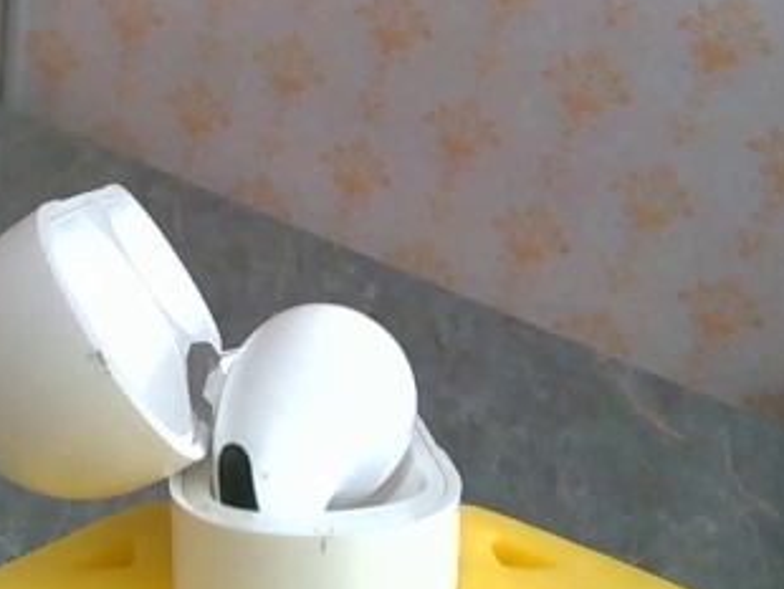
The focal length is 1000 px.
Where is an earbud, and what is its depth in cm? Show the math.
Location: (317, 400)
Edge pixels: (216, 410), (416, 410)
Apparent size = 416 - 216 = 200 px
Physical size ≈ 1.5 cm
Depth = focal length × physical size / apparent size = 1000 × 1.5 / 200 = 7.5 cm
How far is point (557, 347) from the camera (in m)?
0.683
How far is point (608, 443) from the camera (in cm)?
60.5
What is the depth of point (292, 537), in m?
0.063
